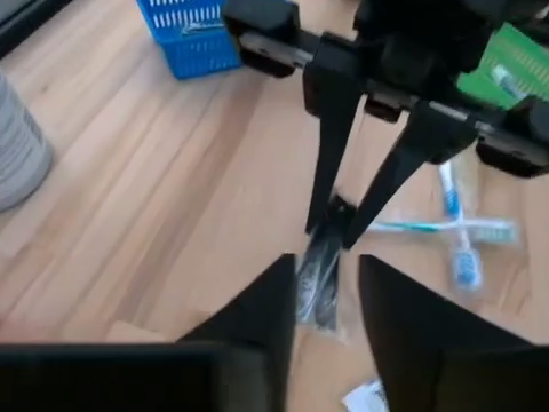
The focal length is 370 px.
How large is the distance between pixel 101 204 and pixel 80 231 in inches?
1.13

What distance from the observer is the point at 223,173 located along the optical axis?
354 millimetres

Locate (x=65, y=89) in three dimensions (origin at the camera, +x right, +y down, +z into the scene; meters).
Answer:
(-0.215, -0.120, 0.394)

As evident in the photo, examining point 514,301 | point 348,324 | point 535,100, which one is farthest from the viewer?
point 514,301

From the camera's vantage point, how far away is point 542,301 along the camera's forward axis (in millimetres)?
307

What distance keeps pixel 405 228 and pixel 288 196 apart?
110mm

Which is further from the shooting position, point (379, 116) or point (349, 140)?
point (349, 140)

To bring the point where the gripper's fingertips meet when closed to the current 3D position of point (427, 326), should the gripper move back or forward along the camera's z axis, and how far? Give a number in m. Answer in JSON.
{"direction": "back", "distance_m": 0.046}

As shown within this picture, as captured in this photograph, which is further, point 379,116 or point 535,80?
point 535,80

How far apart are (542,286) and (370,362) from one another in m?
0.180

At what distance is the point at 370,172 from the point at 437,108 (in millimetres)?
200

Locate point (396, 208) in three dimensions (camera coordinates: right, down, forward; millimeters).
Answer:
(116, 3, 347)

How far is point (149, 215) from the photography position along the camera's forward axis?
32.4 cm

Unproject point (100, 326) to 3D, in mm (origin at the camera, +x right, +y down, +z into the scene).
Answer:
(-126, 88, 274)

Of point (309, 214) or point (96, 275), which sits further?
point (96, 275)

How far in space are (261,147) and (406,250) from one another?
171 millimetres

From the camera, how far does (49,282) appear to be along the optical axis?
0.945 feet

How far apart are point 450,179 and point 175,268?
27.5 cm

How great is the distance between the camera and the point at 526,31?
51.9cm

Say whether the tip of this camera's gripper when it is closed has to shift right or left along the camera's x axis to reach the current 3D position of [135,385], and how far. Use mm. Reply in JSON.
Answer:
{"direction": "left", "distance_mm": 30}

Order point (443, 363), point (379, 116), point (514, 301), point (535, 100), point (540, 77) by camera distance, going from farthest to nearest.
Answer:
1. point (540, 77)
2. point (514, 301)
3. point (379, 116)
4. point (535, 100)
5. point (443, 363)

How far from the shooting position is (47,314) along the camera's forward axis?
0.276 m

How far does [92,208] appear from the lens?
1.062 feet

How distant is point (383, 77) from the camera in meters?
0.173

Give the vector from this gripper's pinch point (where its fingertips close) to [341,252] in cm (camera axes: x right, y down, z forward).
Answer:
(1.5, 0.2, 6.5)

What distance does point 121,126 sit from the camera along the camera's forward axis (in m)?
0.374

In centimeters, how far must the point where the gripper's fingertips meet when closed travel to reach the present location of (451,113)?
11.0
